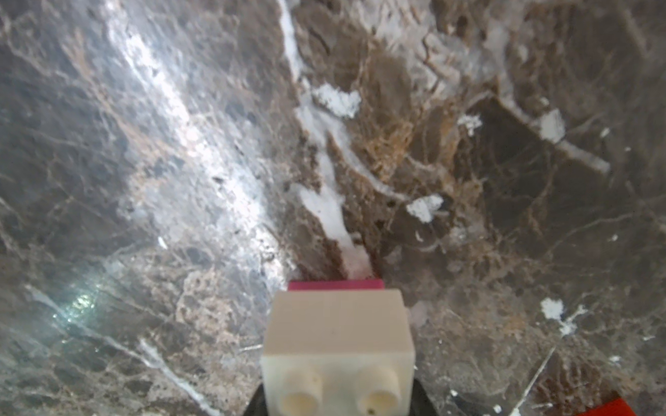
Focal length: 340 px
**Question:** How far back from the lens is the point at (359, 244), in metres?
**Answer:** The depth is 0.108 m.

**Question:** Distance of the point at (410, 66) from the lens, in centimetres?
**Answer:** Maybe 8.6 cm.

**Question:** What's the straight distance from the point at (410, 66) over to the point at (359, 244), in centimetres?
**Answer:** Somewhere around 5.0 cm.

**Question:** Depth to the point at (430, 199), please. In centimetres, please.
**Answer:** The point at (430, 199) sits about 10.1 cm away.

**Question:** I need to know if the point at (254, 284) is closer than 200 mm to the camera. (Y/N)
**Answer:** Y

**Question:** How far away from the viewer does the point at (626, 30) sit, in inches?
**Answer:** Around 3.3 in.

